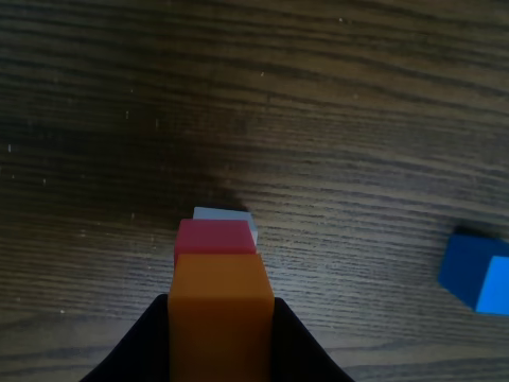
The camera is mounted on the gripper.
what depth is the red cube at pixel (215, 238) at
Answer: 112 mm
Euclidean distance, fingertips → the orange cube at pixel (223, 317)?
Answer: 17 mm
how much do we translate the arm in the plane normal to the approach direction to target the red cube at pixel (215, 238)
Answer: Left: 1 mm / up: 12 mm
